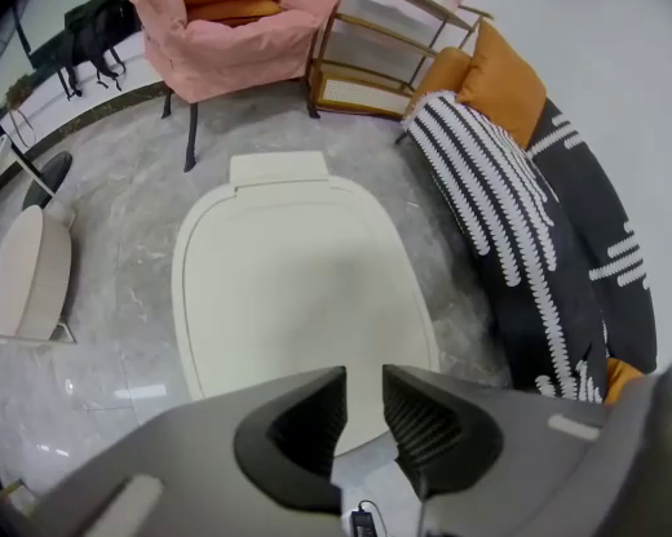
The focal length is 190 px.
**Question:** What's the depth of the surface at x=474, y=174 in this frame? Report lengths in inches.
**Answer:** 19

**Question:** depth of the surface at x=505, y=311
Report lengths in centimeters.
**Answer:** 44

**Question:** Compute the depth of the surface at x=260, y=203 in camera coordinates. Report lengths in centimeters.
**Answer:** 17

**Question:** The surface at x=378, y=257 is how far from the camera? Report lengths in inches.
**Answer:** 7

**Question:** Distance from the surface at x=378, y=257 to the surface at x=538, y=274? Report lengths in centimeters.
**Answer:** 53

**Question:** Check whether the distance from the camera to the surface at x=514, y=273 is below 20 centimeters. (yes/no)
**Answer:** No.

